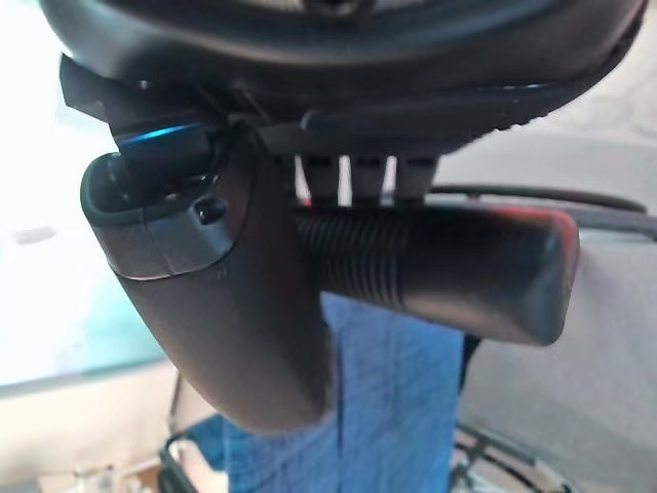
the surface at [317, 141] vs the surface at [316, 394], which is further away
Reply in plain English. Between the surface at [317, 141] and the surface at [316, 394], the object deeper in the scene is the surface at [316, 394].
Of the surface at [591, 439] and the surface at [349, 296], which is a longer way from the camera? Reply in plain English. Depth comparison of the surface at [591, 439] and the surface at [349, 296]: the farther is the surface at [591, 439].
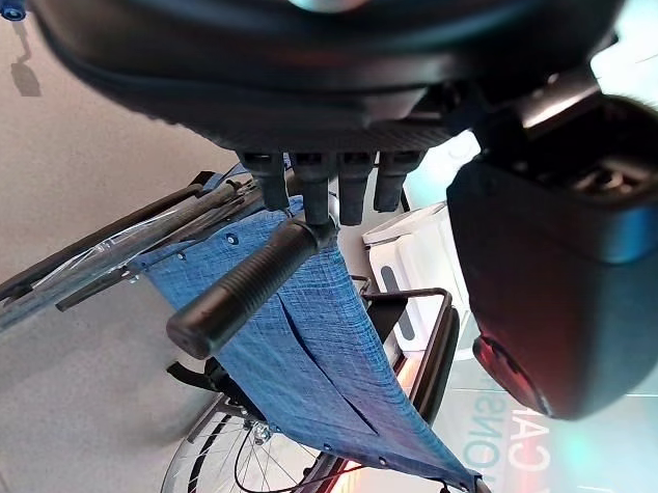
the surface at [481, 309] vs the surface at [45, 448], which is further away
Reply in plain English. Between the surface at [481, 309] and the surface at [45, 448], the object deeper in the scene is the surface at [45, 448].
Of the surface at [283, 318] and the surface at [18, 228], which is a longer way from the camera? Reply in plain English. Depth comparison of the surface at [283, 318] and the surface at [18, 228]: the farther is the surface at [18, 228].
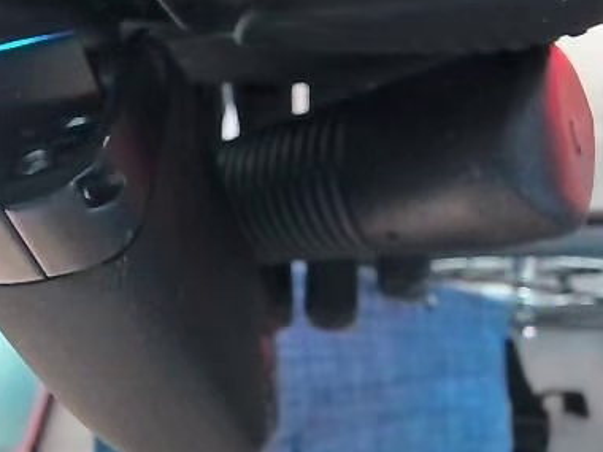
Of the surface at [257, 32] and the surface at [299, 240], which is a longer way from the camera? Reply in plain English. Depth comparison of the surface at [257, 32] and the surface at [299, 240]: the farther is the surface at [299, 240].
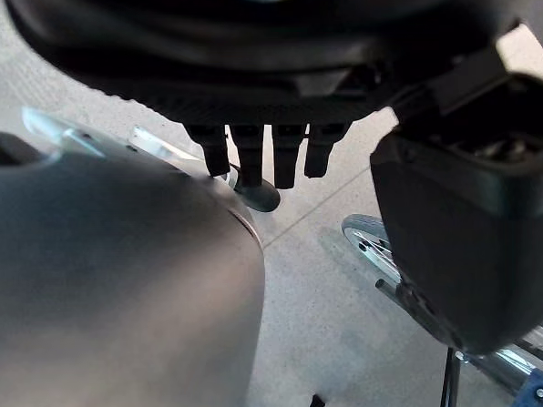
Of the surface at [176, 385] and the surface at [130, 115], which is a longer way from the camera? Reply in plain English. Depth comparison of the surface at [176, 385] and the surface at [130, 115]: the farther is the surface at [130, 115].
